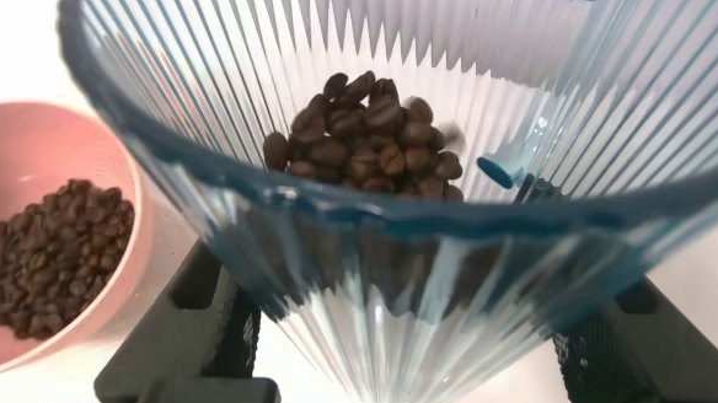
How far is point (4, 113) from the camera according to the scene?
235 millimetres

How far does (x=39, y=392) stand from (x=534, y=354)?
0.31 m

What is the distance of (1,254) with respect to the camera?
9.62 inches

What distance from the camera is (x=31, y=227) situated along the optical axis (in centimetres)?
24.8

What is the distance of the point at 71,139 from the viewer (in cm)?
25.2

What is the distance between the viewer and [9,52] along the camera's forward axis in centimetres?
32.8

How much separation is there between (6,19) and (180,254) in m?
0.27

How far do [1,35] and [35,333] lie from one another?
26.4cm

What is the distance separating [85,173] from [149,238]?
8.9 cm

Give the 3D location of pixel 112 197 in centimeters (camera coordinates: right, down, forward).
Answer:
(-16.1, -0.3, 26.3)

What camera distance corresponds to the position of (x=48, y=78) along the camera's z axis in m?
0.32

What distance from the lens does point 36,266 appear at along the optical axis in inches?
9.09

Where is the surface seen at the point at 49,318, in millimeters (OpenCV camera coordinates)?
(-173, 66, 225)

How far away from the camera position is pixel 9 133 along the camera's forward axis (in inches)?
9.55

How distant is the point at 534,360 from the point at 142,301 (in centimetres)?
26.3

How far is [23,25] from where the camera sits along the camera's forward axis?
0.34 m

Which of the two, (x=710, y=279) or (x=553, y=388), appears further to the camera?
(x=710, y=279)

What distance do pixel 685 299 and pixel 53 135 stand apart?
17.82 inches

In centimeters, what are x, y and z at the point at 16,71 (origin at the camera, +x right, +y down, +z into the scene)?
(-27.2, -10.3, 32.2)
